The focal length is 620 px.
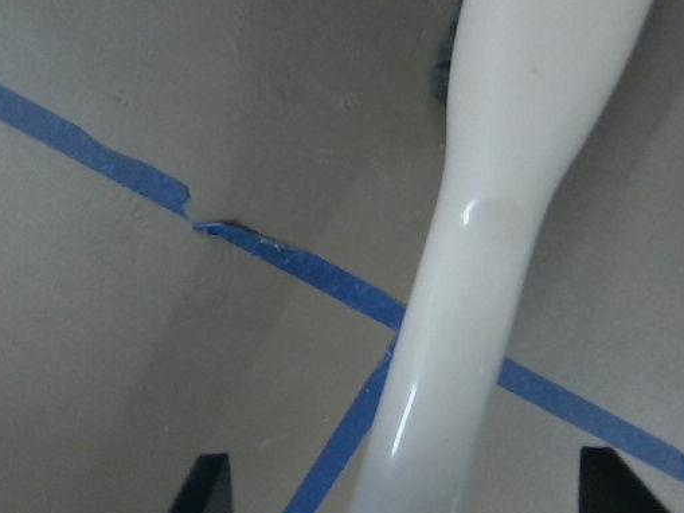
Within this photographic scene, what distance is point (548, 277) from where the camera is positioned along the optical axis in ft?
0.645

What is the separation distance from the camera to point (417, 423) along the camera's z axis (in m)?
0.135

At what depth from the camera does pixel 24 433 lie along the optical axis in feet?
0.728

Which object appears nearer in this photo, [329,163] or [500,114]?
[500,114]

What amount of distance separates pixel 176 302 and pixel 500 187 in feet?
0.386

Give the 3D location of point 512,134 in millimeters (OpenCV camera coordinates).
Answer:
(36, -26, 131)

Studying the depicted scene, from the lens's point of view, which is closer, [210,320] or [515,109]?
[515,109]

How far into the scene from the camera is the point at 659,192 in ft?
0.615

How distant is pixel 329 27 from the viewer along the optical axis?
7.04 inches

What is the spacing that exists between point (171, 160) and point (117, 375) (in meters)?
0.077

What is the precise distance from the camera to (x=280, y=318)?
0.205 m

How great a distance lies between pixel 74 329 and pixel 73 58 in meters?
0.087

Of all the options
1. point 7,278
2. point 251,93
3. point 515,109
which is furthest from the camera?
point 7,278

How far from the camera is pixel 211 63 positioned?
7.21 inches

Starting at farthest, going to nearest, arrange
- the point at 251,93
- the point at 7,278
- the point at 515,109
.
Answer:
the point at 7,278 → the point at 251,93 → the point at 515,109

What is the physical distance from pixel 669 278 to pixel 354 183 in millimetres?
104

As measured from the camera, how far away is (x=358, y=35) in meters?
0.179

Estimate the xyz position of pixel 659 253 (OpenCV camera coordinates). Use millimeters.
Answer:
(99, -1, 193)

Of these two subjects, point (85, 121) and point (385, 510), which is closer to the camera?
point (385, 510)

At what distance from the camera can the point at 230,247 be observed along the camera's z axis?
199mm

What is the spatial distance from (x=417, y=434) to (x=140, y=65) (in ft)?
0.430

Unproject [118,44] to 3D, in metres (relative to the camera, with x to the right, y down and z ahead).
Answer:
(-0.065, -0.062, 0.183)

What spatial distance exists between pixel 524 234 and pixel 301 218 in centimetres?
8.0
